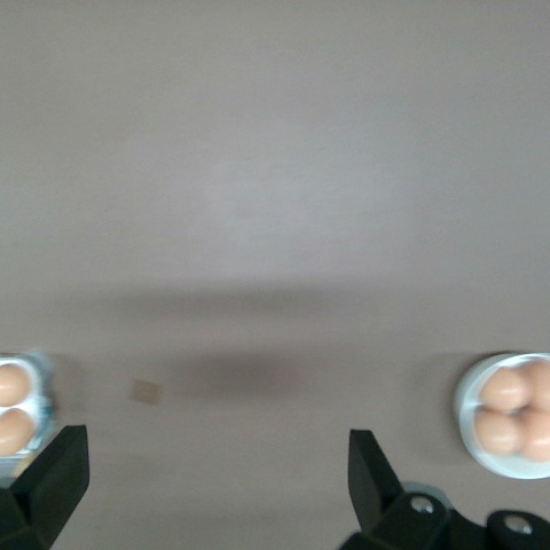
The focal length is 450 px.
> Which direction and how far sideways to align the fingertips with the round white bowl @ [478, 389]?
Right by 22.5 centimeters
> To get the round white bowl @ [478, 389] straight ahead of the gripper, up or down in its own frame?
Down
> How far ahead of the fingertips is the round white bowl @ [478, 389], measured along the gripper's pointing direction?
23.9 centimeters
